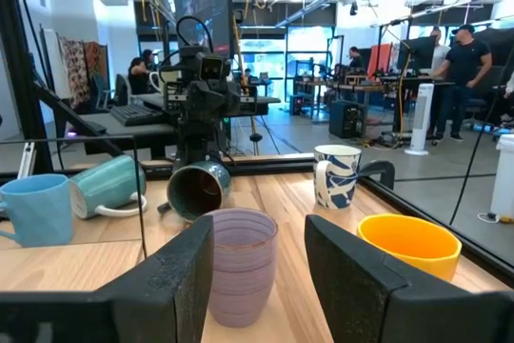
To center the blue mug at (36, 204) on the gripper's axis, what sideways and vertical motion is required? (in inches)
You'd move 11.4in left and 5.3in down.
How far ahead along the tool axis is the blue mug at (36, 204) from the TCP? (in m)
The blue mug at (36, 204): 0.294m.
